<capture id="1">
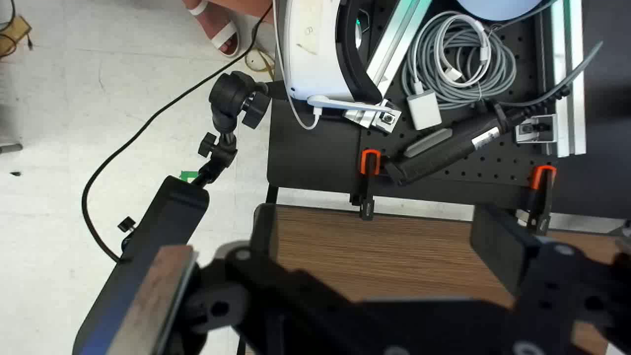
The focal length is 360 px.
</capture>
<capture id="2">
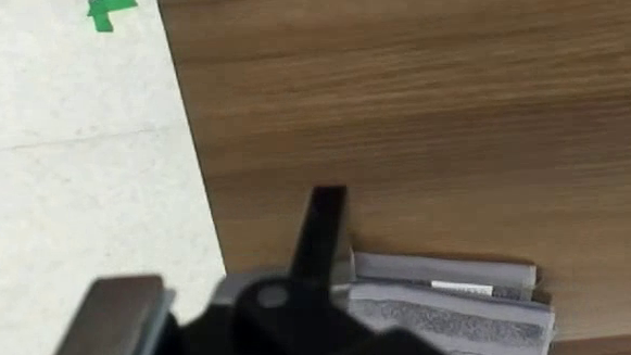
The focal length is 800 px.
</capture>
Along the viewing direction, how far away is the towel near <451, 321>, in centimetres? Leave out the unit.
50.7
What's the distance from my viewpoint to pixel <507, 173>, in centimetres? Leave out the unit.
49.8
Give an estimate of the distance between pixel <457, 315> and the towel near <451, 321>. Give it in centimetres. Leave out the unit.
0.6
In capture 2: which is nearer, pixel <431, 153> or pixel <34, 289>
pixel <431, 153>
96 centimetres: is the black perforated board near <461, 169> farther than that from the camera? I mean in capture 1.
No.
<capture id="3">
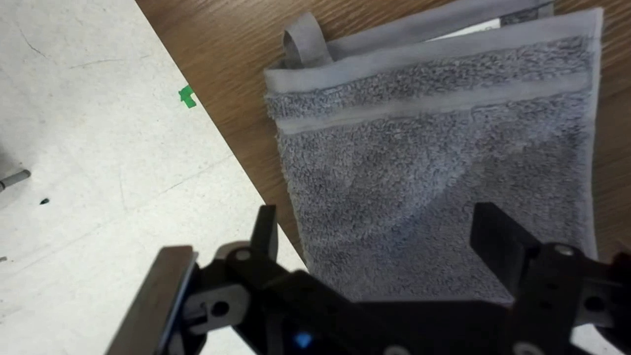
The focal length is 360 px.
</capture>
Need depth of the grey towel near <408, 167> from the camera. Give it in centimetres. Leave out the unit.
21.3
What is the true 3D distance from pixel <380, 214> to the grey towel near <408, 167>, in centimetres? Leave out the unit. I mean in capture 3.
3.5
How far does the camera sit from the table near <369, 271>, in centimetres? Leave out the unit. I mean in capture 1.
62.4
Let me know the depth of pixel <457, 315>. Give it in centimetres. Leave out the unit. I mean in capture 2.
50.5
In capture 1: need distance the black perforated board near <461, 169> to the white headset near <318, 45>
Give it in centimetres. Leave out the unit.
29.8
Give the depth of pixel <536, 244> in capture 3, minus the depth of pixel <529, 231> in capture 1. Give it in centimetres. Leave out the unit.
-45.7
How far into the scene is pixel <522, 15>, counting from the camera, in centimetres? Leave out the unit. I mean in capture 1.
52.9
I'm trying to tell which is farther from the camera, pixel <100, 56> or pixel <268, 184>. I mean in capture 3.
pixel <100, 56>
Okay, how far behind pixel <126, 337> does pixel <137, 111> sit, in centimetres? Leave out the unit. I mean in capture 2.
119.8
